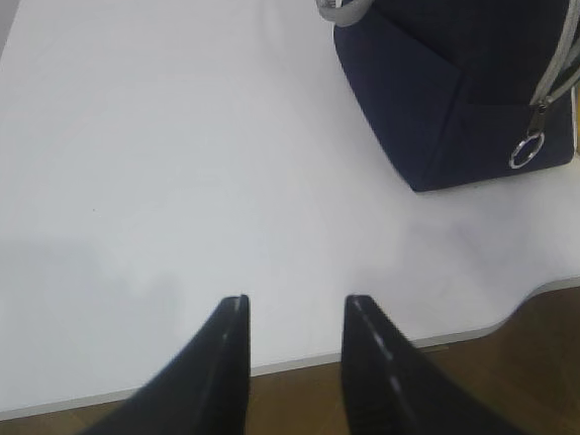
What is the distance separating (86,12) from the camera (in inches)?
23.94

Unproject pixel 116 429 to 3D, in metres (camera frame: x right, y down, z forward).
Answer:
(-0.023, 0.028, 0.068)

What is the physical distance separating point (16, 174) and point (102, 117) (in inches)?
3.77

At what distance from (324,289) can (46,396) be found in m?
0.208

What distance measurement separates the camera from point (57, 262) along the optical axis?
408 mm

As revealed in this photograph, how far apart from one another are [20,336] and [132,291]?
0.278 ft

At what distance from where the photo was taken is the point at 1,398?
35.0 cm

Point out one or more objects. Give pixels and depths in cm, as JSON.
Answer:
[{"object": "lunch bag", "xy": [450, 66], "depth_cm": 31.9}]

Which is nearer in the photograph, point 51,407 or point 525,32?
point 525,32

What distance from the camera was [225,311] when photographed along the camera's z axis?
10.7 cm

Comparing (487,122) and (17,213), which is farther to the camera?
(17,213)

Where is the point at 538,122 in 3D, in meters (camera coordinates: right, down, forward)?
(0.172, -0.066, 0.346)

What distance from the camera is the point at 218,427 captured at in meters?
0.080

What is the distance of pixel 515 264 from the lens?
38.3 cm

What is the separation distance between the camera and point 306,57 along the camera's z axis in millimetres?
545

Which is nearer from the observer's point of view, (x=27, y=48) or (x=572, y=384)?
(x=27, y=48)

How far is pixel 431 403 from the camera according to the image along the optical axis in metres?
0.075

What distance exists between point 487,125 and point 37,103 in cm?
43.7
